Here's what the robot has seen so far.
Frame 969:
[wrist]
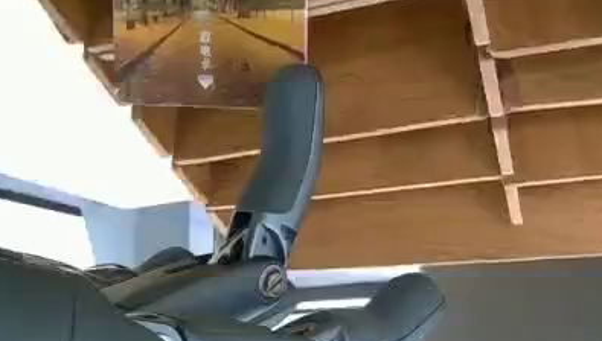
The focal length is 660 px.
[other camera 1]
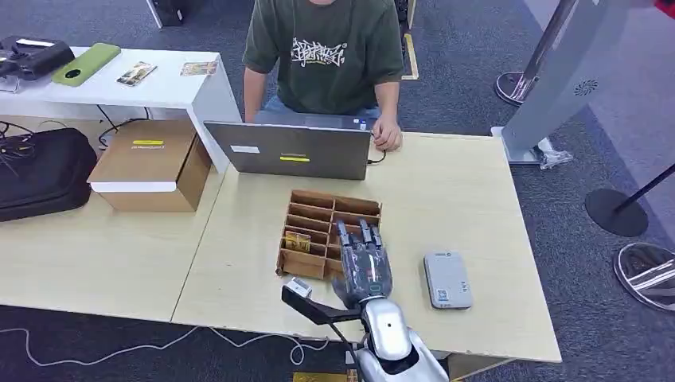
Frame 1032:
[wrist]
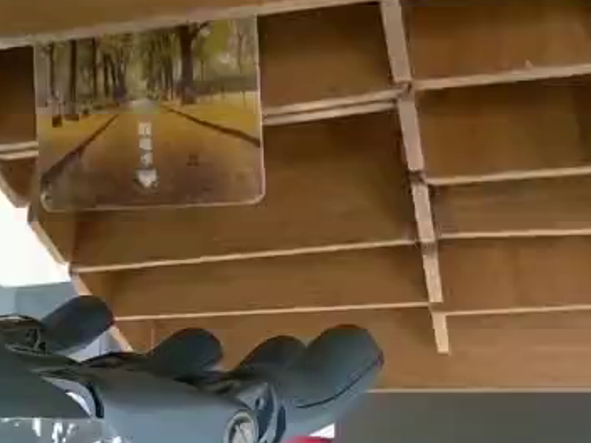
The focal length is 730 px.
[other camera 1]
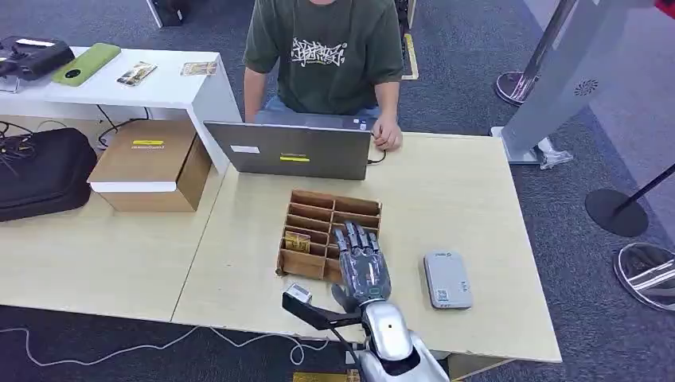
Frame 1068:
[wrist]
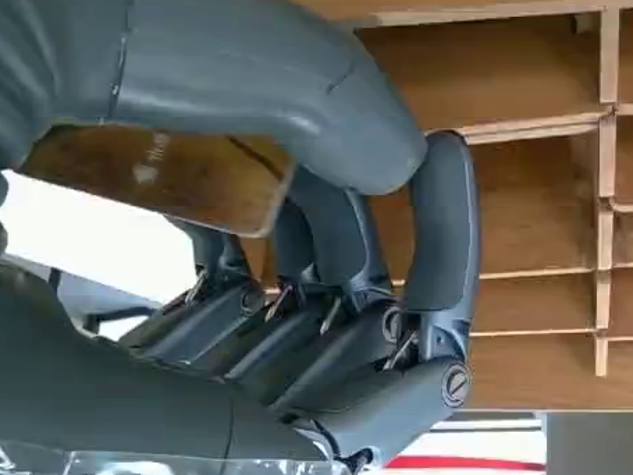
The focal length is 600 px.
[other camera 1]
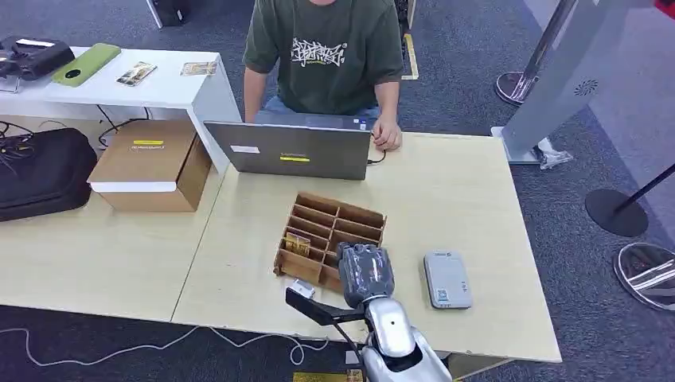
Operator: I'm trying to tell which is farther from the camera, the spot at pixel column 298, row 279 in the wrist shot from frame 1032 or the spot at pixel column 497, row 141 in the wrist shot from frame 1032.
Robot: The spot at pixel column 298, row 279 in the wrist shot from frame 1032 is the more distant one.
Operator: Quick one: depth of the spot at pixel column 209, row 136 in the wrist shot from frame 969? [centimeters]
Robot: I'd say 19.8 centimetres.
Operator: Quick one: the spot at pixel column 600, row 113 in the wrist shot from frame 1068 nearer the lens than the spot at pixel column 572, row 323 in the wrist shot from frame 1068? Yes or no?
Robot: Yes
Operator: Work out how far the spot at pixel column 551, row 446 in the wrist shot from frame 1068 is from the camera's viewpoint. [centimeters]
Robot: Approximately 28.4 centimetres.
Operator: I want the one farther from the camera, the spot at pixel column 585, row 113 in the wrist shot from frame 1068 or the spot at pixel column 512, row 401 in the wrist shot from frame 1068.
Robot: I'd go with the spot at pixel column 512, row 401 in the wrist shot from frame 1068.
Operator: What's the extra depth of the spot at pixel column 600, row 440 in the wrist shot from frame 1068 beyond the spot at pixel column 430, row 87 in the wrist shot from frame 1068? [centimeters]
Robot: Roughly 13.0 centimetres farther from the camera.
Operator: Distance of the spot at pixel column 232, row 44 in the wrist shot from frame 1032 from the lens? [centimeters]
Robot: It's 13.6 centimetres away.
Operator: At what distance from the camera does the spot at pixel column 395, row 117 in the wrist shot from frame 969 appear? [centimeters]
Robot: 18.0 centimetres, roughly.
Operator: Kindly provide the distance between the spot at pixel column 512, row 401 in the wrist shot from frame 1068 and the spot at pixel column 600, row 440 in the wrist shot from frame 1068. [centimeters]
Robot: My estimate is 10.1 centimetres.
